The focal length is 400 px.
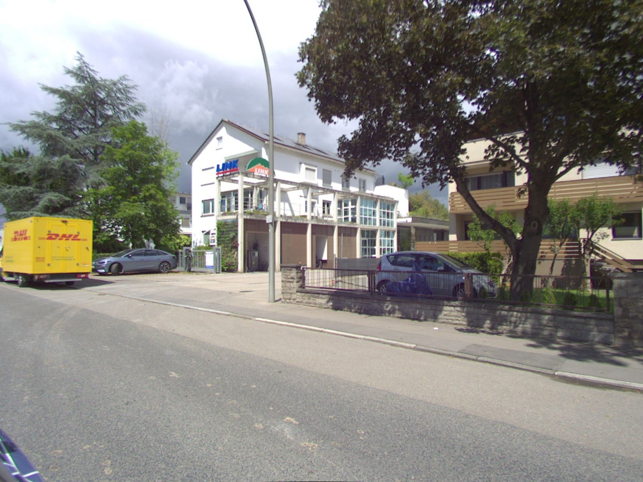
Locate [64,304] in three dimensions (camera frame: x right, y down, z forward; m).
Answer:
(-7.51, 1.79, 11.60)

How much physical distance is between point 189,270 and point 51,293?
36.2ft

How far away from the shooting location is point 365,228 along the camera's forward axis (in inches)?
1454

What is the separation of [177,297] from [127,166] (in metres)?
16.8

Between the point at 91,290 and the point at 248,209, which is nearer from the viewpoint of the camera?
the point at 91,290

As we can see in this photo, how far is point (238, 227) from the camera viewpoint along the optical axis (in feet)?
84.7

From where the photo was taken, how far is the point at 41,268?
15629mm

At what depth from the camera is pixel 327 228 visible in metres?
33.1

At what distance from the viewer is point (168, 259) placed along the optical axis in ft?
82.3

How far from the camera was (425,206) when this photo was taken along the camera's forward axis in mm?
46133

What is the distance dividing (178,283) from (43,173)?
1734 cm

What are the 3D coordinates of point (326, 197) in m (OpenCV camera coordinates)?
(0.50, -3.96, 37.14)

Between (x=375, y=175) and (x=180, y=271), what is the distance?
77.5 ft

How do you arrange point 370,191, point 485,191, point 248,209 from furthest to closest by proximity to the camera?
point 370,191 > point 248,209 > point 485,191

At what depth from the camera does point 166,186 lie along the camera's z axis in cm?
3144

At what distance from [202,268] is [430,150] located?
21.8 metres

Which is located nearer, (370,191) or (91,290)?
(91,290)

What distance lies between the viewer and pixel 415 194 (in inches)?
1887

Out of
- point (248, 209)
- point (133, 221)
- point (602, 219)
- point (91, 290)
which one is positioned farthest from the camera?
point (248, 209)

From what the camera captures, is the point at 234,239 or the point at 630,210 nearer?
the point at 630,210

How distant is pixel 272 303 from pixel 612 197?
47.0 feet

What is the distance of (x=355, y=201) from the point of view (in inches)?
1423

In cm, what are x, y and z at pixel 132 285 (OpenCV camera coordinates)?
(-864, 197, 1822)
